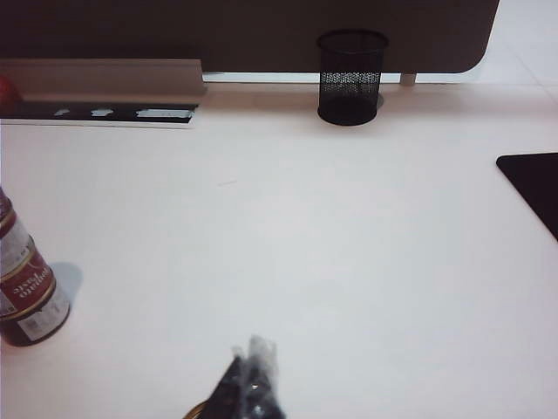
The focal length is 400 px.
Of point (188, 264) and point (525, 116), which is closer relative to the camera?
point (188, 264)

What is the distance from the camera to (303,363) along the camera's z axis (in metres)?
0.286

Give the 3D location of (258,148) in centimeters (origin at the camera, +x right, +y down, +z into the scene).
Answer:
(-3.3, -7.6, 50.8)

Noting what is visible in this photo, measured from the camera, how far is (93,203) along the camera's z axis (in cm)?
43.5

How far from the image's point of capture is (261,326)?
12.22 inches

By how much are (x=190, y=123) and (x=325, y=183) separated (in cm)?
23.4

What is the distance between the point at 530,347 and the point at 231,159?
35.7cm

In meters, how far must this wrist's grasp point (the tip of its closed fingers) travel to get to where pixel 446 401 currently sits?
0.222

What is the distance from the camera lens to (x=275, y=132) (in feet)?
1.768

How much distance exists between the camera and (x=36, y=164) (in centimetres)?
49.7

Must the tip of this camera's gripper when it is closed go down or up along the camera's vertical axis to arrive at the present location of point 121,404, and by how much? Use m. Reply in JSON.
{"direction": "down", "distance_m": 0.095}

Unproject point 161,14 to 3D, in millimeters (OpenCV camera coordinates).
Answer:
(-181, -286, 589)

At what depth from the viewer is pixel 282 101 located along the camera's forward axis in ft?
1.995

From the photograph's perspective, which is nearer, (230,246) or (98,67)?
(230,246)

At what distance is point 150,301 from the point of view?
333mm

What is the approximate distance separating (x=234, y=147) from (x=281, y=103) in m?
0.137

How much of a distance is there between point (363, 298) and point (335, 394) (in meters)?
0.083

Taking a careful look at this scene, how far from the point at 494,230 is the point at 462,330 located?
0.126 metres

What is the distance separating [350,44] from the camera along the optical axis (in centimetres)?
53.6

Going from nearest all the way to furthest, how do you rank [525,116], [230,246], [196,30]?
[230,246] → [525,116] → [196,30]

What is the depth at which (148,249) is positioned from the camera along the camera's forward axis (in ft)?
1.244

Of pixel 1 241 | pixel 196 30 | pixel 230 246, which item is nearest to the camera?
pixel 1 241

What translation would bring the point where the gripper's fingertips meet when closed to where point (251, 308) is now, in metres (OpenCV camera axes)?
(-0.018, 0.045, 0.228)

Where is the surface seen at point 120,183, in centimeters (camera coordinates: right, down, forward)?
(-18.9, -2.8, 46.1)

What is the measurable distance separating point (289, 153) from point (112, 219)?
0.721 feet

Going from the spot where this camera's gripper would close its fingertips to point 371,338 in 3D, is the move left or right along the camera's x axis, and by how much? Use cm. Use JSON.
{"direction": "right", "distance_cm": 7.5}

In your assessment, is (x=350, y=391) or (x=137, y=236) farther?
(x=137, y=236)
